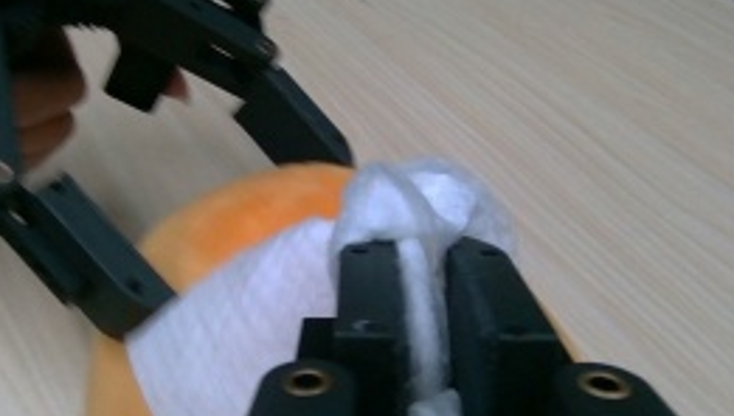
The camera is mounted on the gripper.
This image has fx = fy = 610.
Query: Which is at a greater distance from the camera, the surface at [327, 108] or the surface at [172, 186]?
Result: Of the surface at [327, 108] and the surface at [172, 186], the camera is farther from the surface at [327, 108].
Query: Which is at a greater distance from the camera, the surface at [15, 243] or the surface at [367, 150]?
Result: Of the surface at [15, 243] and the surface at [367, 150], the camera is farther from the surface at [367, 150].
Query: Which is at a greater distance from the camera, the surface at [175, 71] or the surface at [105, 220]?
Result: Of the surface at [175, 71] and the surface at [105, 220], the camera is farther from the surface at [175, 71].
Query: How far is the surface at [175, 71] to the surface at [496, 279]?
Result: Measured point to point, the surface at [175, 71] and the surface at [496, 279] are 14.7 cm apart.
